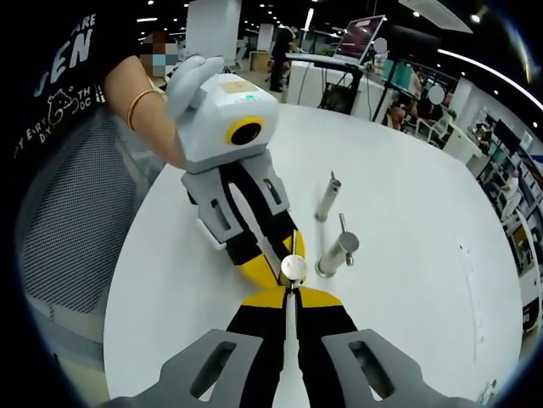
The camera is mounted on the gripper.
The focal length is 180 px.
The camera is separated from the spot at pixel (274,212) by 154 millimetres.
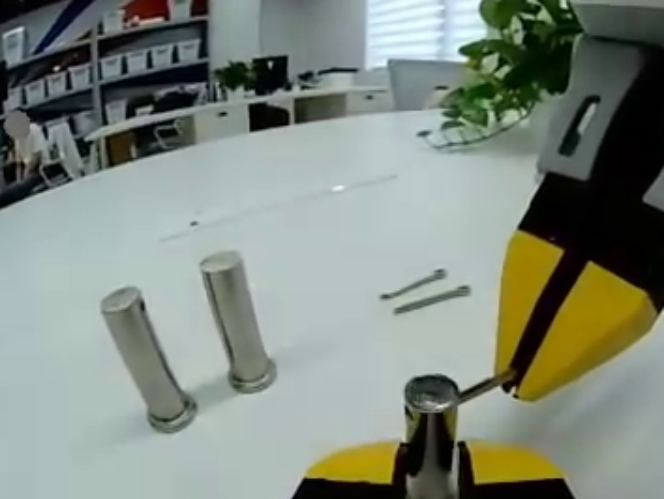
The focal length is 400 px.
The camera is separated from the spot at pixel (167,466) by 143 millimetres.
